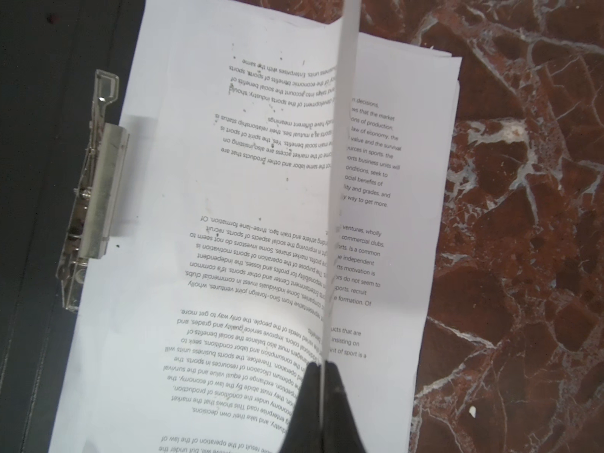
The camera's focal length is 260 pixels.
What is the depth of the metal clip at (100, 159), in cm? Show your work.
Real size ≈ 13.6 cm
Edges: (72, 311), (117, 76)
Size in pixels = √((117 - 72)² + (311 - 76)²) = 239 px
Depth = focal length × real size / size in pixels = 260 × 13.6 / 239 = 14.8 cm
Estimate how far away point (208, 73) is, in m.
0.166
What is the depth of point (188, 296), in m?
0.161
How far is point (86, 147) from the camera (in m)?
0.157
